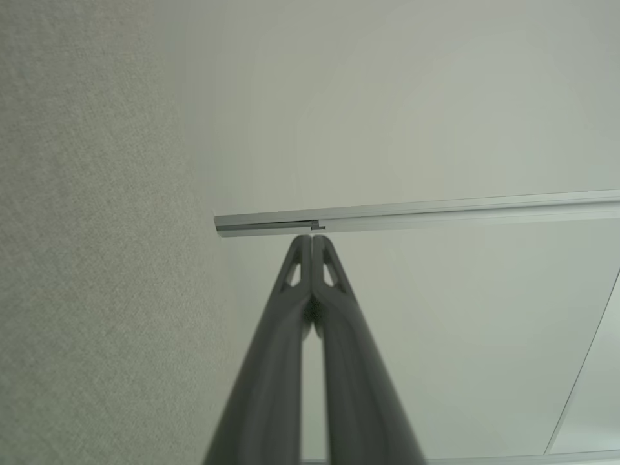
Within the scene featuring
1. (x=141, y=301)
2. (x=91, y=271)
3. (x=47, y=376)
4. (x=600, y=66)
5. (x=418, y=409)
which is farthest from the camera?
(x=418, y=409)

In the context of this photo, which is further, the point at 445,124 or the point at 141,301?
the point at 445,124

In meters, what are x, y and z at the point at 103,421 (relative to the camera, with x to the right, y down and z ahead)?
(-0.132, 0.121, 0.204)

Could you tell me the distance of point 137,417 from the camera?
23.5 cm

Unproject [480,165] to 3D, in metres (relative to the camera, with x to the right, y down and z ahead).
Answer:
(0.358, -0.141, 0.647)

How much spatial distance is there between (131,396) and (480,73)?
691 millimetres

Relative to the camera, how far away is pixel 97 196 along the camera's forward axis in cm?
21.2

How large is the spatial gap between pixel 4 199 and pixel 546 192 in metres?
0.836

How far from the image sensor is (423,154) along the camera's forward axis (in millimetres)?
649

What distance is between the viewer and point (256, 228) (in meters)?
0.779

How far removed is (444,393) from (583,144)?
32.61 inches

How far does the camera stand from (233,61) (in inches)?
23.21

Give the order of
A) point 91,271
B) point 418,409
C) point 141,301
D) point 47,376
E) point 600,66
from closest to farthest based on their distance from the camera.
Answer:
point 47,376 < point 91,271 < point 141,301 < point 600,66 < point 418,409

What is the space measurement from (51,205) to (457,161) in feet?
2.193

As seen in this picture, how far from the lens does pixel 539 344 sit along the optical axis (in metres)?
0.887

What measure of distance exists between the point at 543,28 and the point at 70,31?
0.683m

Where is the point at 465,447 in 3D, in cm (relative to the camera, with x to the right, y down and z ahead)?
(58.2, 80.4, 116.4)

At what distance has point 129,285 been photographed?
0.237 metres

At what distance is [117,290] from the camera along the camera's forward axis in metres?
0.225

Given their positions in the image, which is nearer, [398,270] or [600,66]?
[600,66]

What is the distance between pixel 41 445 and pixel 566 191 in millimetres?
873

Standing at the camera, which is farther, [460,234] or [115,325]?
[460,234]

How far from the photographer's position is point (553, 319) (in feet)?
2.756
